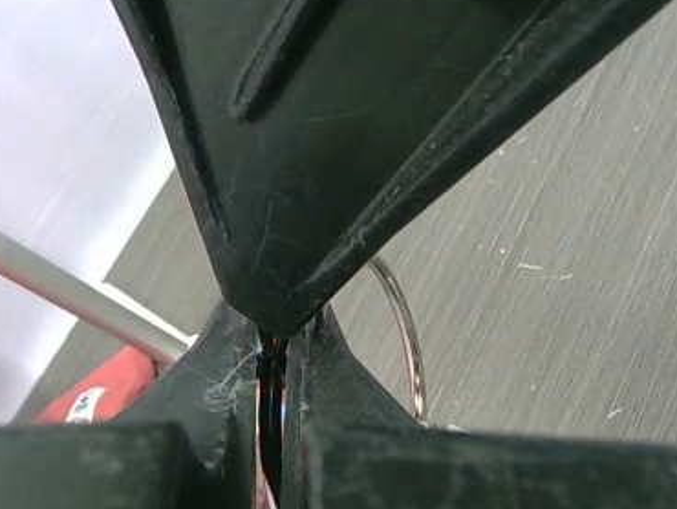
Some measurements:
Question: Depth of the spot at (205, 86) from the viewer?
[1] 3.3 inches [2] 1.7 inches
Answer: [1]

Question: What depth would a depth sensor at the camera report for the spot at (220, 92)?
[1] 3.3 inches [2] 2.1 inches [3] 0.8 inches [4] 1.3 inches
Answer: [1]

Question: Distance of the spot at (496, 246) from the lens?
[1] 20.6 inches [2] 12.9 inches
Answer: [1]

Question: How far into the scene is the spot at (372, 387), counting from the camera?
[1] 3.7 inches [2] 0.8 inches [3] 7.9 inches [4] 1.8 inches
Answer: [1]

